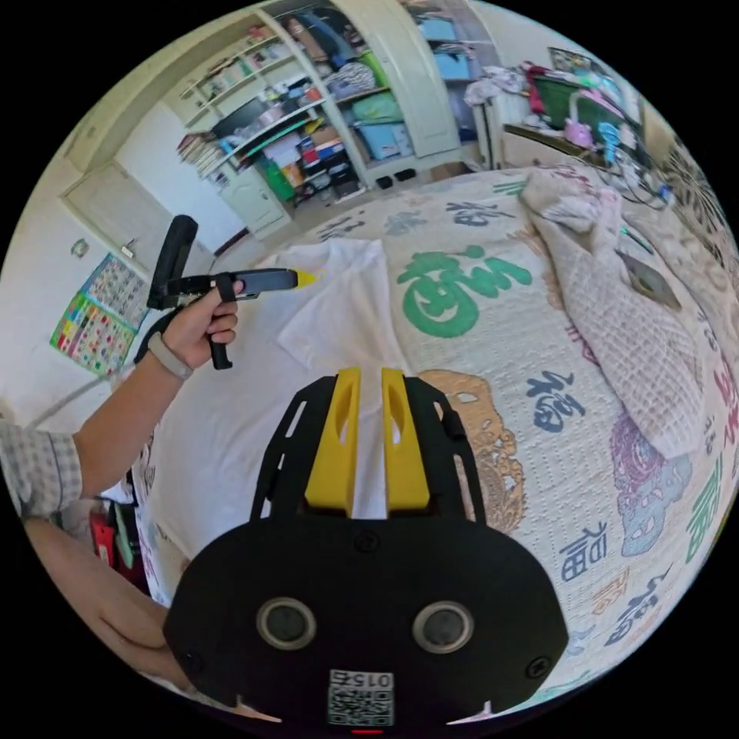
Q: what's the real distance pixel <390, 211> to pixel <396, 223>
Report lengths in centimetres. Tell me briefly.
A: Just about 6.2 cm.
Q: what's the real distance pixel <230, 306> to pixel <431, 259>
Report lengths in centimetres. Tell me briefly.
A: Just about 27.1 cm.
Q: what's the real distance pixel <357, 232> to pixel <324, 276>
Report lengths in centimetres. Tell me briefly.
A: Just about 13.1 cm.
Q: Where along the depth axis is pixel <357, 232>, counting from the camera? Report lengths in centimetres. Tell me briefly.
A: 36.6 cm or so.
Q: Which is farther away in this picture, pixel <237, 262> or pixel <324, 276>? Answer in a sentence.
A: My answer is pixel <237, 262>.
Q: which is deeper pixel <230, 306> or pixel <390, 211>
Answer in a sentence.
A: Pixel <390, 211> is further away.
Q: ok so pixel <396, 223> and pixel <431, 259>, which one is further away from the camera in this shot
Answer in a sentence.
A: Pixel <396, 223> is the farther one.
